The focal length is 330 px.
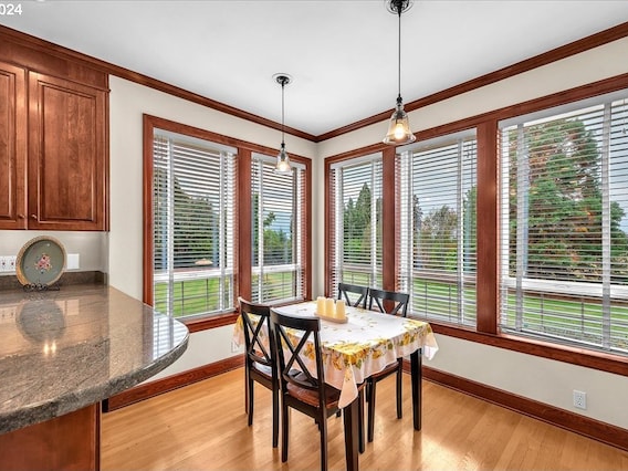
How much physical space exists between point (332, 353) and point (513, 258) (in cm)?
184

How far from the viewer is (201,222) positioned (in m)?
3.32

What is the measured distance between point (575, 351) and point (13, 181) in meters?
4.04

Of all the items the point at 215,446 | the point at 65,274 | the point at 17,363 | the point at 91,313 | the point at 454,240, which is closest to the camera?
the point at 17,363

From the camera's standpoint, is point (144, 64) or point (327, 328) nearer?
point (327, 328)

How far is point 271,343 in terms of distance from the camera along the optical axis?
81.5 inches

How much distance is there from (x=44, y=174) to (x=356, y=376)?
2484mm

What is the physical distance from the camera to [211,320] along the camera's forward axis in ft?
10.9

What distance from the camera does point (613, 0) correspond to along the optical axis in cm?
184

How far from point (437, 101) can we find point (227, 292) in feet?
9.44

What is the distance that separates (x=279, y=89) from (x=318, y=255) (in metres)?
2.15

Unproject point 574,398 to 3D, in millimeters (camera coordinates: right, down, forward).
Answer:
(1861, 1164, 2266)

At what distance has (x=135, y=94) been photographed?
283 centimetres

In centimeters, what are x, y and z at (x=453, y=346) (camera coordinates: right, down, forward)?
(130, 103, 297)

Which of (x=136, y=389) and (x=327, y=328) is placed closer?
(x=327, y=328)

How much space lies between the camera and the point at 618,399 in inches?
82.6

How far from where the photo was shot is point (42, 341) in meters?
1.14

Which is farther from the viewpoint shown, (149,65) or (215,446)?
(149,65)

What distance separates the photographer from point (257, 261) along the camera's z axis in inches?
150

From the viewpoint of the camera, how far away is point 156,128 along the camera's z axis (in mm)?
2997

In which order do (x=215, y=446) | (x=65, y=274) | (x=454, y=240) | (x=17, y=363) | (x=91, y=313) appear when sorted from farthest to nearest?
(x=454, y=240), (x=65, y=274), (x=215, y=446), (x=91, y=313), (x=17, y=363)

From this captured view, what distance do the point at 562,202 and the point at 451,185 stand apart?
2.98ft

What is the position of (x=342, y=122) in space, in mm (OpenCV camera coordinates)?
(338, -1338, 3842)
